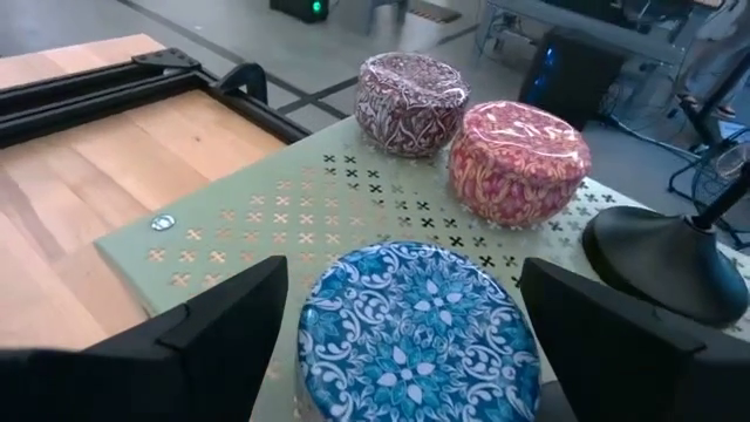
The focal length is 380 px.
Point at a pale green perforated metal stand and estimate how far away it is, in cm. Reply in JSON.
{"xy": [234, 223], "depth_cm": 16.2}
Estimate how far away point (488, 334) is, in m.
0.091
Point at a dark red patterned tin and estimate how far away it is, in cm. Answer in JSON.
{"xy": [410, 100], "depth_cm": 18.8}
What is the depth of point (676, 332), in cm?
6.4
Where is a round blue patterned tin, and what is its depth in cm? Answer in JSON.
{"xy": [416, 328], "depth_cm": 8.9}
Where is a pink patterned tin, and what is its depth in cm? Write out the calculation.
Position in the image: (516, 158)
Opposite edges: (453, 139), (575, 191)
Apparent size = sqrt((575 - 453)^2 + (191 - 139)^2) = 133 px
Real size: about 6.0 cm
Depth = focal length * real size / apparent size = 380 * 6.0 / 133 = 17.1 cm
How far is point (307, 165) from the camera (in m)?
0.197
